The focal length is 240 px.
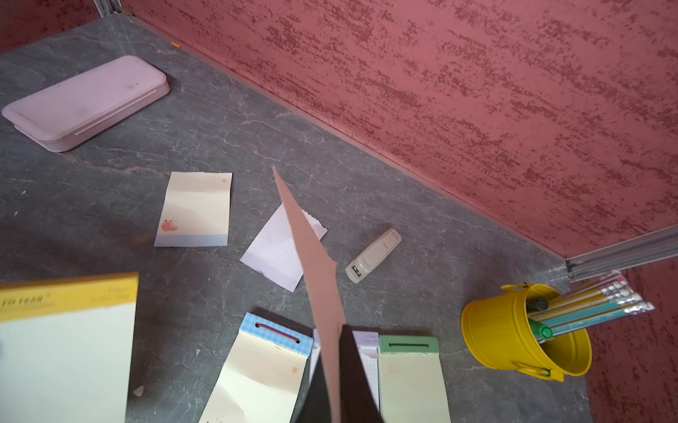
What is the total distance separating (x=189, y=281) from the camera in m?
0.313

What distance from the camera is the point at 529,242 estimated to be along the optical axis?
20.48 inches

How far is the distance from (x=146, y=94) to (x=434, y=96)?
498 mm

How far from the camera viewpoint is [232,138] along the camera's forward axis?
44.1cm

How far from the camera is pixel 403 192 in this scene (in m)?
0.491

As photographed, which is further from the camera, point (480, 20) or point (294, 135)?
point (294, 135)

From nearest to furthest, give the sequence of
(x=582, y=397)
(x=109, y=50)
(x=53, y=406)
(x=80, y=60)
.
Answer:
(x=53, y=406), (x=582, y=397), (x=80, y=60), (x=109, y=50)

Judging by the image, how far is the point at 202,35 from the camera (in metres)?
0.517

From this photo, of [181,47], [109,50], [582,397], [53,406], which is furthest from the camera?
[181,47]

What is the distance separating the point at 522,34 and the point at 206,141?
0.502 m

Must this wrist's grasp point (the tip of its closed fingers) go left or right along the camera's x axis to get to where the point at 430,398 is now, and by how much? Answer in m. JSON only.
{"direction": "right", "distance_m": 0.125}

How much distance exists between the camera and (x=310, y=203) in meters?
0.420

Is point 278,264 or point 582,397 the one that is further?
point 582,397

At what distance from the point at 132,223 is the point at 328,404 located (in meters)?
0.387

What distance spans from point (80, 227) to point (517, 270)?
2.368 ft

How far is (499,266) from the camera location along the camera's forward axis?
1.529 feet

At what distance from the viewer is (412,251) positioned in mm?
429

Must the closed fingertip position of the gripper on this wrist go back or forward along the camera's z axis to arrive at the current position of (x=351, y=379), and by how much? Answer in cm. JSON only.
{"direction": "back", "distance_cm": 2.7}

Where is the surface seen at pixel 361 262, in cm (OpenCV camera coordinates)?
(3.9, 7.4, 34.2)

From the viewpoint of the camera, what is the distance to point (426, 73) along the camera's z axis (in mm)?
391

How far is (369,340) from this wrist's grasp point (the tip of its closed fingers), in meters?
0.261

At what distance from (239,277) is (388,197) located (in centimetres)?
30.0

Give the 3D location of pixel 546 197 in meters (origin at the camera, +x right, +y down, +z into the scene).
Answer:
(0.416, -0.017, 0.465)

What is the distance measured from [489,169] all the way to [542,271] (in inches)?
9.09

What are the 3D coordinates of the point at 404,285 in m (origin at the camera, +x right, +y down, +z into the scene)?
(0.115, 0.121, 0.392)

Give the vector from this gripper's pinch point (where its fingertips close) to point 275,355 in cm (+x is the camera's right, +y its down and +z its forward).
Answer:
(-7.2, 11.8, 19.3)

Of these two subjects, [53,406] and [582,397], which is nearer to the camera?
[53,406]
